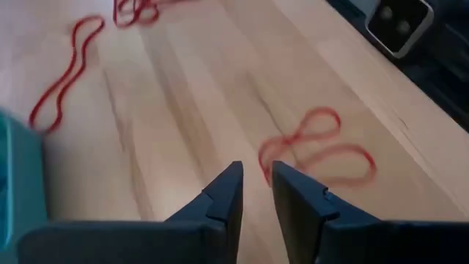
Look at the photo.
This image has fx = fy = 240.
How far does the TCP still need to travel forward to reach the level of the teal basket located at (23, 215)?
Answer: 2.4 centimetres from the fingertips.
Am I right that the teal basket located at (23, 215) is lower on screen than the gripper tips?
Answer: Yes.
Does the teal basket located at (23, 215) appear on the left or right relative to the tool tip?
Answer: The answer is left.
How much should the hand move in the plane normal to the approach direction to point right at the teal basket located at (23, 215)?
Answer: Move the gripper 14.3 centimetres to the left and 4.2 centimetres down.
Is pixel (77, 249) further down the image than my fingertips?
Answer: Yes.
